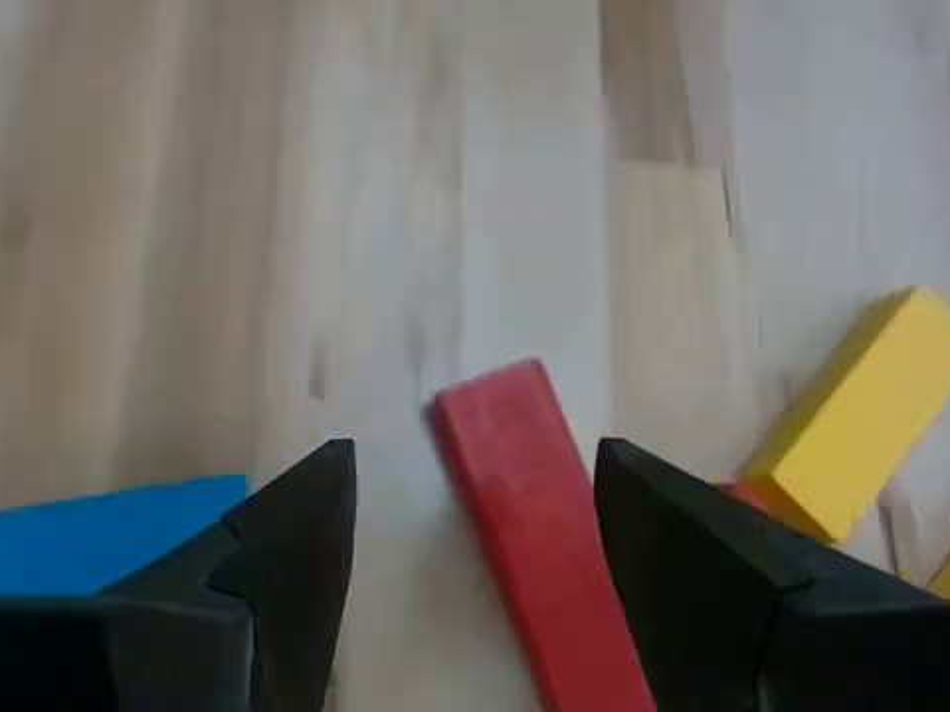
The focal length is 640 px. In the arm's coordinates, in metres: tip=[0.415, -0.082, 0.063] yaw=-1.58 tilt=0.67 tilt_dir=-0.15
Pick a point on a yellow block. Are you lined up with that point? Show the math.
Yellow block: at (863, 406)
Where the gripper would land if lowered straight down: (424, 500)
Offset right in the image: about 0.119 m
Offset up in the image: about 0.025 m
Image right, in the arm's axes = (cos(yaw), sin(yaw)) = (cos(-1.58), sin(-1.58)) = (-0.009, -1.000)
Image up, in the arm's axes = (-sin(yaw), cos(yaw)) = (1.000, -0.009)
Move = offset right * image right + offset up * image up = 0.119 * (-0.009, -1.000) + 0.025 * (1.000, -0.009) = (0.024, -0.119) m
Target = tip + move = (0.415, -0.082) + (0.024, -0.119) = (0.439, -0.201) m
Distance to move = sqrt(0.024^2 + (-0.119)^2) = 0.121 m
Lined up (within 0.02 m)? 0.121 >= 0.02, so no
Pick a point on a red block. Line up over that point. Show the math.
Red block: at (535, 519)
Where the gripper would land if lowered straight down: (424, 500)
Offset right in the image: about 0.026 m
Offset up in the image: about -0.006 m
Image right, in the arm's axes = (cos(yaw), sin(yaw)) = (cos(-1.58), sin(-1.58)) = (-0.009, -1.000)
Image up, in the arm's axes = (-sin(yaw), cos(yaw)) = (1.000, -0.009)
Move = offset right * image right + offset up * image up = 0.026 * (-0.009, -1.000) + (-0.006) * (1.000, -0.009) = (-0.006, -0.026) m
Target = tip + move = (0.415, -0.082) + (-0.006, -0.026) = (0.409, -0.108) m
Distance to move = sqrt((-0.006)^2 + (-0.026)^2) = 0.027 m
Already lined up (within 0.02 m)? 0.027 >= 0.02, so no
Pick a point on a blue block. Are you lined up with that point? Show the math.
Blue block: at (66, 538)
Where the gripper would land if lowered straight down: (424, 500)
Offset right in the image: about -0.084 m
Offset up in the image: about -0.012 m
Image right, in the arm's axes = (cos(yaw), sin(yaw)) = (cos(-1.58), sin(-1.58)) = (-0.009, -1.000)
Image up, in the arm's axes = (-sin(yaw), cos(yaw)) = (1.000, -0.009)
Move = offset right * image right + offset up * image up = -0.084 * (-0.009, -1.000) + (-0.012) * (1.000, -0.009) = (-0.011, 0.084) m
Target = tip + move = (0.415, -0.082) + (-0.011, 0.084) = (0.404, 0.002) m
Distance to move = sqrt((-0.011)^2 + 0.084^2) = 0.085 m
Lined up (within 0.02 m)? 0.085 >= 0.02, so no
